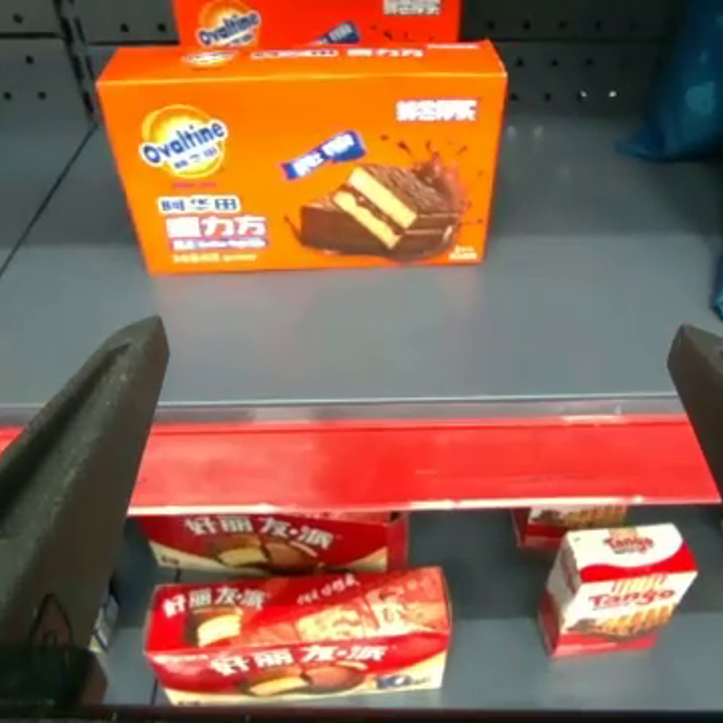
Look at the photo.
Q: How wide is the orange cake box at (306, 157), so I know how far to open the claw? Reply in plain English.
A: The span of the orange cake box at (306, 157) from edge to edge is 4.3 inches.
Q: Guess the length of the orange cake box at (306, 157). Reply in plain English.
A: The maximum extent of the orange cake box at (306, 157) is roughly 7.1 inches.
